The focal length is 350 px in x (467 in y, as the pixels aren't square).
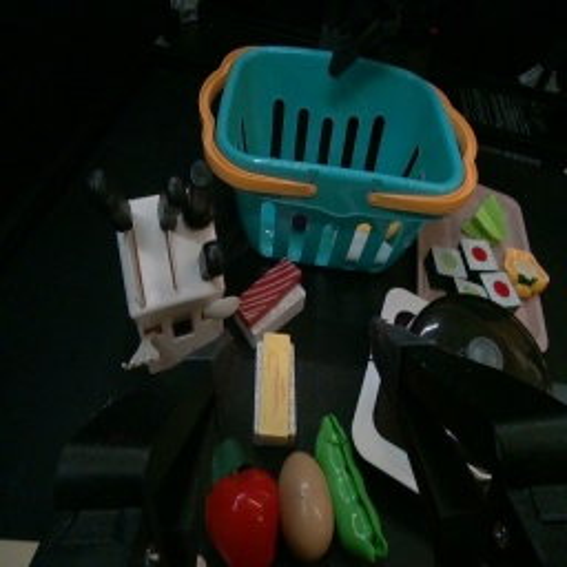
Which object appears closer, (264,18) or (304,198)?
(304,198)

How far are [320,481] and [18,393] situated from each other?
0.924 ft

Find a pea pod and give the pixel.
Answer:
(348, 488)

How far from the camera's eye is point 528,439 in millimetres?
70

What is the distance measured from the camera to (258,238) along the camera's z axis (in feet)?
1.352

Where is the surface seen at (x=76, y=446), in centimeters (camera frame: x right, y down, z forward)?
(-4.4, 2.6, 7.4)

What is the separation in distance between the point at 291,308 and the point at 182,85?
0.471m

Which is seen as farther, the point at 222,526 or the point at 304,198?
the point at 304,198

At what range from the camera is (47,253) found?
41.2cm

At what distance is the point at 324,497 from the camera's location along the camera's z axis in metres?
0.259

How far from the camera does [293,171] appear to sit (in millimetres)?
320

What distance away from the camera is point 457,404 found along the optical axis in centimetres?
8.3

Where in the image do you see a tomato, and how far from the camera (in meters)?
(244,514), 0.238 meters

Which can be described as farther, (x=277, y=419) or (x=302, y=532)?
(x=277, y=419)

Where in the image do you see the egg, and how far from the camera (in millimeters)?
(308,506), 252 millimeters

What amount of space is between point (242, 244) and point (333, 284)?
122 millimetres

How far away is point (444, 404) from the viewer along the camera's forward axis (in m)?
0.090

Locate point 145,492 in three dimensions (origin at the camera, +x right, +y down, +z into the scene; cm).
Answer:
(-2.8, 3.2, 7.1)

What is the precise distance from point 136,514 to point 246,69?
42.9 cm

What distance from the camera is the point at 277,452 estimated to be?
0.307 meters

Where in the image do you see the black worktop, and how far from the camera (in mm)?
(89,333), 359 mm
